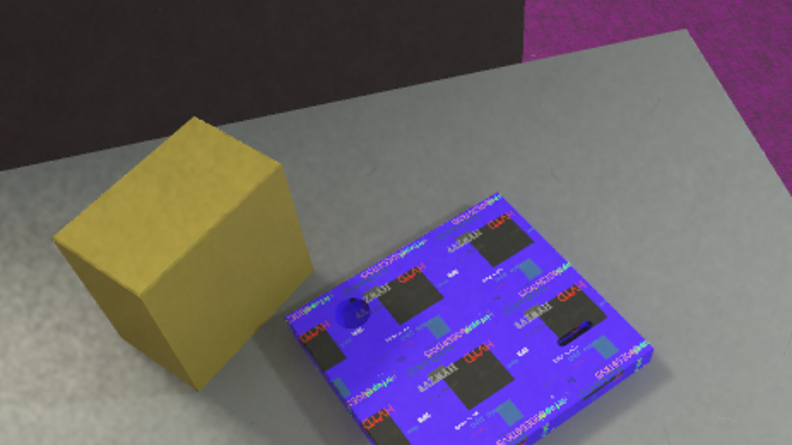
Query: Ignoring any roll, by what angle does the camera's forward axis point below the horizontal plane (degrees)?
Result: 51 deg
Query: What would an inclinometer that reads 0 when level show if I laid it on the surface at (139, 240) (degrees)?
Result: 0 deg
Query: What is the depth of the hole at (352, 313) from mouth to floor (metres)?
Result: 0.008 m
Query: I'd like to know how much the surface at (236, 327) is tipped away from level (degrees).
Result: 90 deg
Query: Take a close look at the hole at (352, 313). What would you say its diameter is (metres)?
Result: 0.017 m
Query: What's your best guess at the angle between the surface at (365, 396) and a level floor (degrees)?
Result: 0 deg
